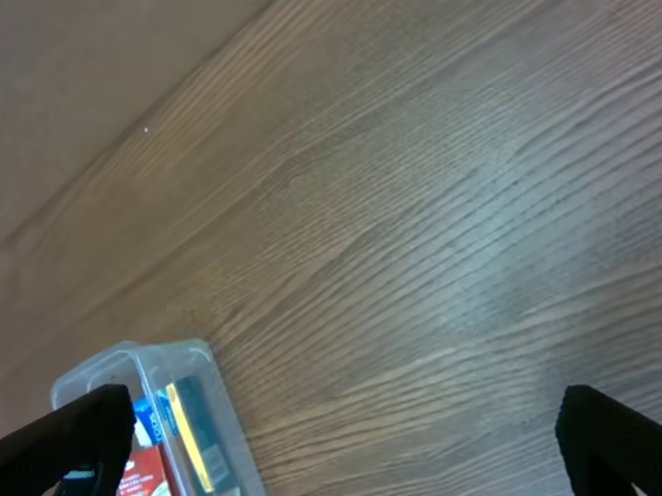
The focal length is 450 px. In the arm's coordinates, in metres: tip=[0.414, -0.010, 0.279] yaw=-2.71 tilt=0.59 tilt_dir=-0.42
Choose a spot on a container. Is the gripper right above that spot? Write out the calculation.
Container: pixel (210, 462)
Where the gripper would land: (485, 293)
Offset right in the picture: about -0.252 m
Offset up in the picture: about -0.174 m
Picture right, in the arm's axes = (cos(yaw), sin(yaw)) = (cos(-2.71), sin(-2.71)) = (-0.908, -0.418)
Picture up, in the arm's axes = (-sin(yaw), cos(yaw)) = (0.418, -0.908)
Move = offset right * picture right + offset up * picture up = -0.252 * (-0.908, -0.418) + (-0.174) * (0.418, -0.908) = (0.156, 0.263) m
Goal = tip + move = (0.414, -0.010) + (0.156, 0.263) = (0.570, 0.253) m
Distance to move = sqrt(0.156^2 + 0.263^2) = 0.306 m
Lined up (within 0.02 m)? 0.306 >= 0.02, so no
